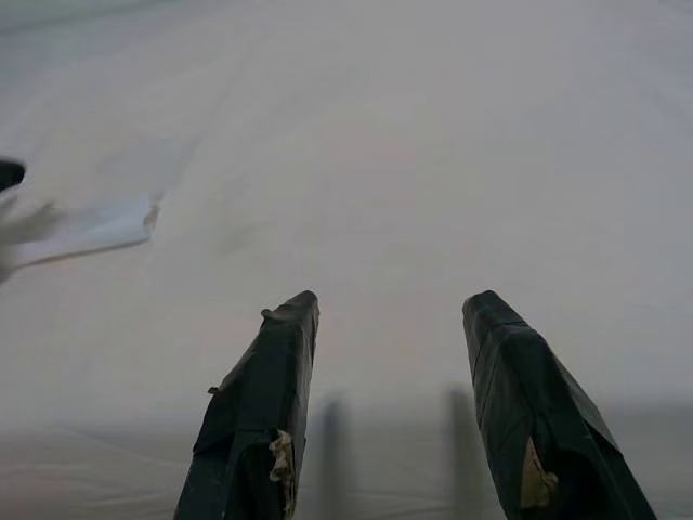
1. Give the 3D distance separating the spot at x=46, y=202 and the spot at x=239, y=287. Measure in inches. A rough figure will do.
8
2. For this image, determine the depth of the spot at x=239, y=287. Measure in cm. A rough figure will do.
21
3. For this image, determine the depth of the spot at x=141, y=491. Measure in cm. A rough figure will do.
18
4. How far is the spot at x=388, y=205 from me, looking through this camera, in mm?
239
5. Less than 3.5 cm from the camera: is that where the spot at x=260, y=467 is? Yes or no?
no
